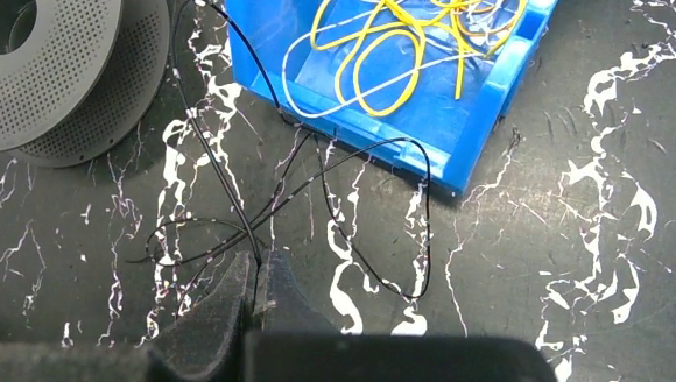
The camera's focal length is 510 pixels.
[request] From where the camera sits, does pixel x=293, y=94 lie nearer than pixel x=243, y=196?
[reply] yes
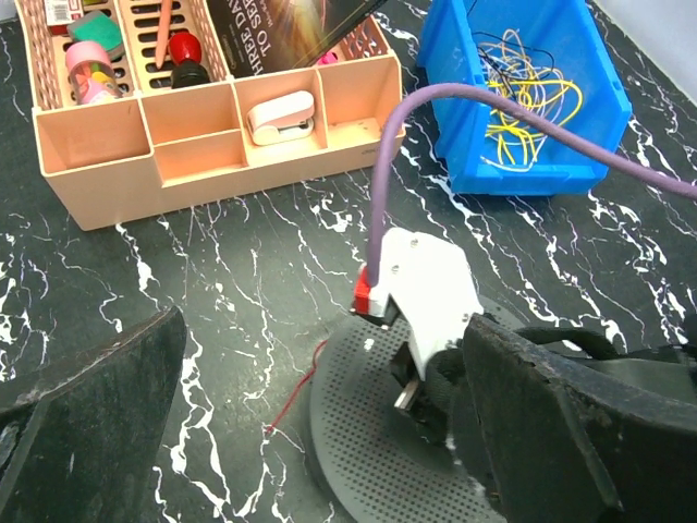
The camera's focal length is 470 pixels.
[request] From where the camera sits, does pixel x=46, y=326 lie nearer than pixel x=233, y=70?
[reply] yes
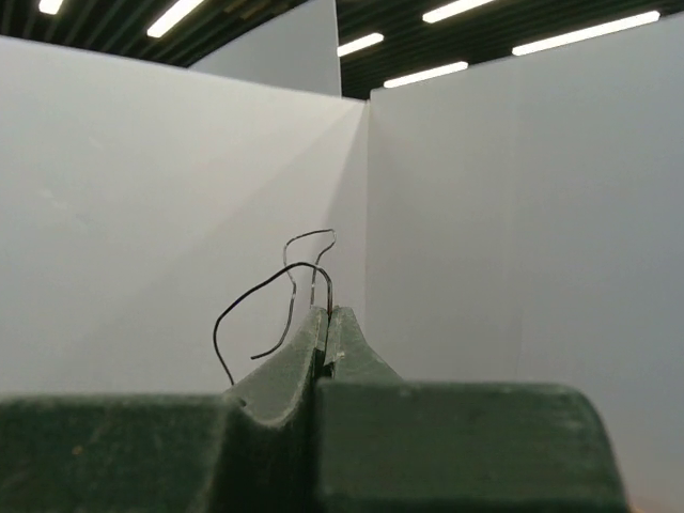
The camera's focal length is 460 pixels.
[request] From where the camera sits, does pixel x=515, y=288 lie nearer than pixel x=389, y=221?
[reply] yes
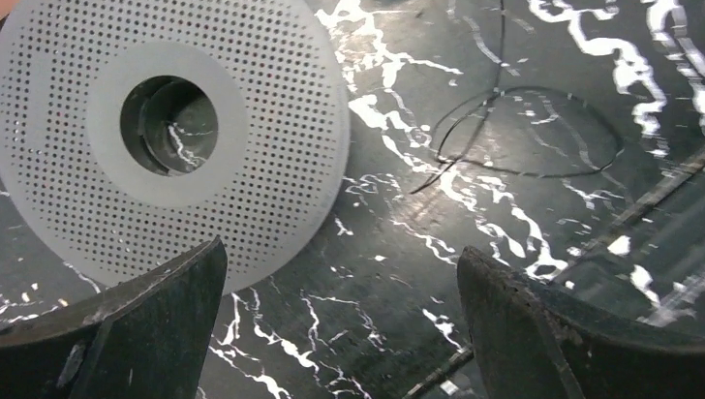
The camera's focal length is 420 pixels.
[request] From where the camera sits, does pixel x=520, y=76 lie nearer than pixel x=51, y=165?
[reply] no
